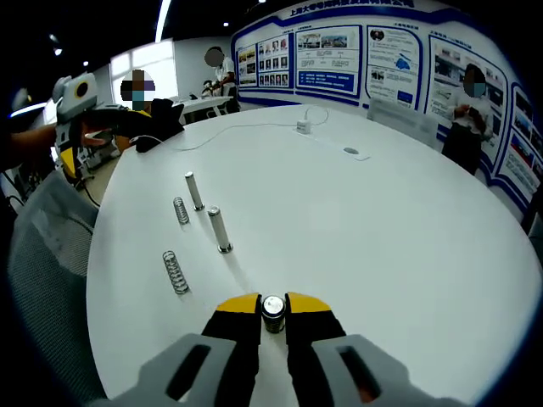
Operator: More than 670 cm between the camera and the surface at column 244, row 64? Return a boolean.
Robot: false
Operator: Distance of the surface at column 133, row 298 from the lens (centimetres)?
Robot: 13.3 cm
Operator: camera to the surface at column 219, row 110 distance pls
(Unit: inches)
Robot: 80.5 in
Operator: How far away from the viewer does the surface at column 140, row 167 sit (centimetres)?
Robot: 38.6 cm
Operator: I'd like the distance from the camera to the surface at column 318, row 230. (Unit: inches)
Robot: 8.4 in
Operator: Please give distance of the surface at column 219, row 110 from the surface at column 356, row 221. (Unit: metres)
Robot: 2.417 m
